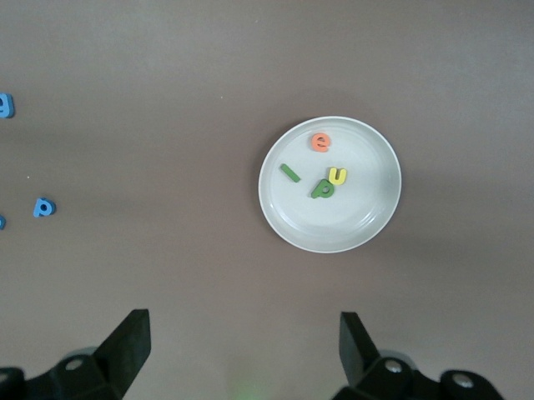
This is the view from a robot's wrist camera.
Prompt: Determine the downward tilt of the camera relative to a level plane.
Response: Roughly 72 degrees

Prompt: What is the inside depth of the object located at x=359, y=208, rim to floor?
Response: Roughly 2.1 centimetres

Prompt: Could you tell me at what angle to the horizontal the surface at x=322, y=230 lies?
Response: Roughly 16 degrees

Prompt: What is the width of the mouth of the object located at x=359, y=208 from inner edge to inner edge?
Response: Roughly 18.9 centimetres

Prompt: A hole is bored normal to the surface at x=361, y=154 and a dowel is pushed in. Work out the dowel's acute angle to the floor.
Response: Roughly 81 degrees

